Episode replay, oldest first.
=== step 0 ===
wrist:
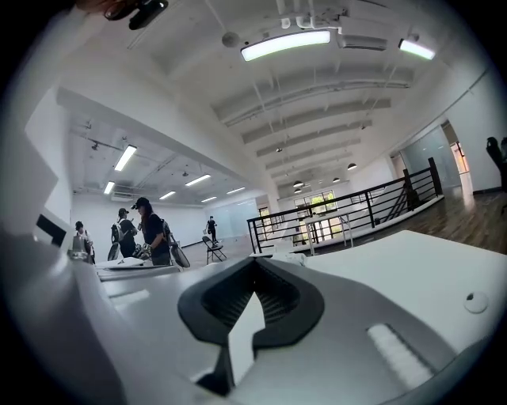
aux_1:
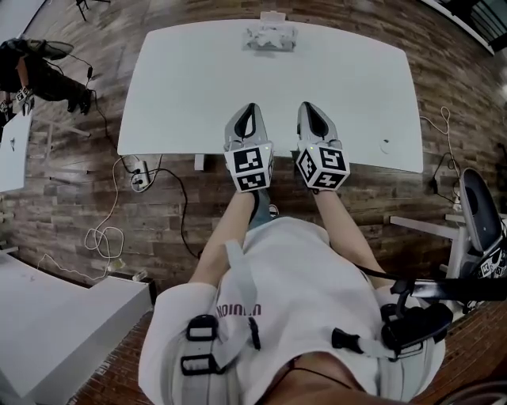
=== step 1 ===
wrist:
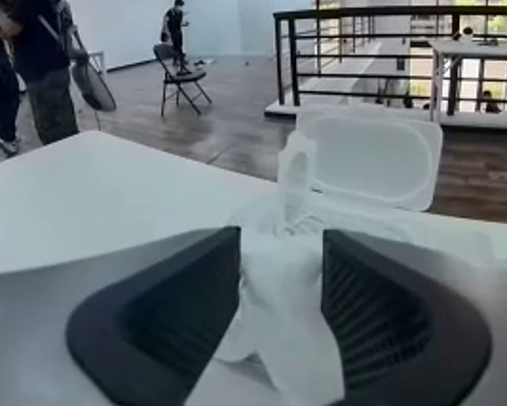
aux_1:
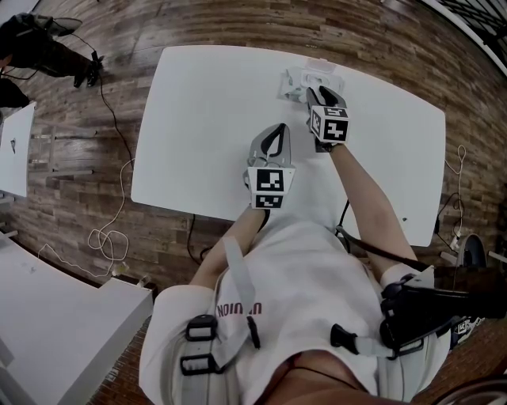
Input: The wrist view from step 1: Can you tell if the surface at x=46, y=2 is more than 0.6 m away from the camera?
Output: Yes
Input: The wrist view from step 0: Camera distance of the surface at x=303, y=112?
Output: About 2.84 m from the camera.
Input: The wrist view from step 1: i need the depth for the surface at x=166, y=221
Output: The depth is 0.32 m.
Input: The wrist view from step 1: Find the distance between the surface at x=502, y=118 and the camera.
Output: Somewhere near 1.75 m.
